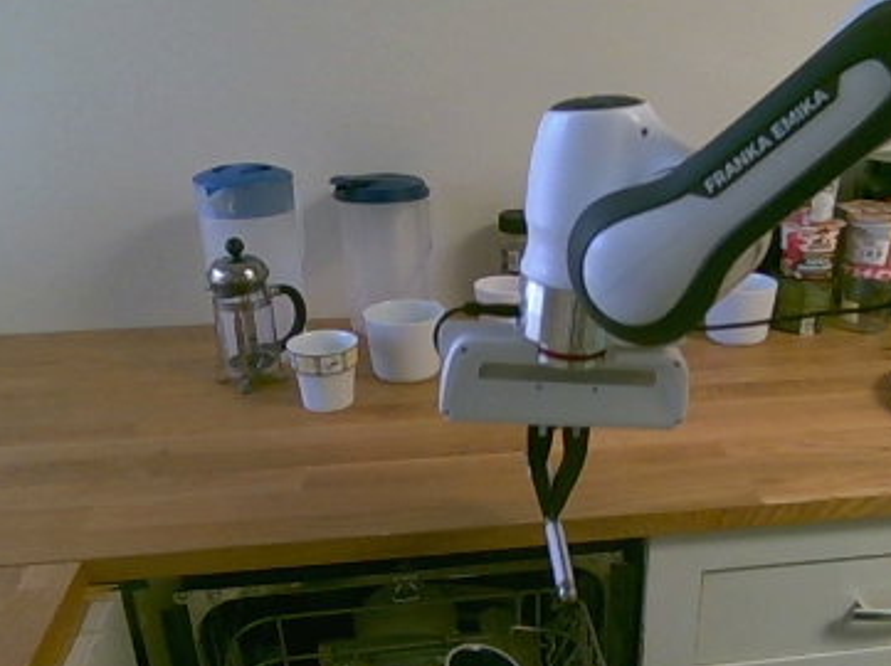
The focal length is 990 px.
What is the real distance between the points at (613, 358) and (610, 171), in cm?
15.0
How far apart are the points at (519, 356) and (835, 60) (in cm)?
32.7
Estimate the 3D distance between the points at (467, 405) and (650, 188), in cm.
26.3
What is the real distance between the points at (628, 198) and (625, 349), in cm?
17.7
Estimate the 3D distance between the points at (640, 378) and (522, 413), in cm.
9.8
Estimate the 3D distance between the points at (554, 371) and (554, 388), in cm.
1.4
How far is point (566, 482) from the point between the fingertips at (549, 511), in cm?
4.0
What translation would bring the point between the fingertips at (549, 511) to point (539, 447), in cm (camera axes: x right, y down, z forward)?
-0.9, -5.7, -4.3
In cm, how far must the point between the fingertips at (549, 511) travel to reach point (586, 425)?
9.5
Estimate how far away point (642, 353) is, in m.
0.764
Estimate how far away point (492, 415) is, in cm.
79.2
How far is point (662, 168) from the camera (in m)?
0.680
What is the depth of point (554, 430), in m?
0.810
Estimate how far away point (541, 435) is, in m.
0.811
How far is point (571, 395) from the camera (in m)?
0.788
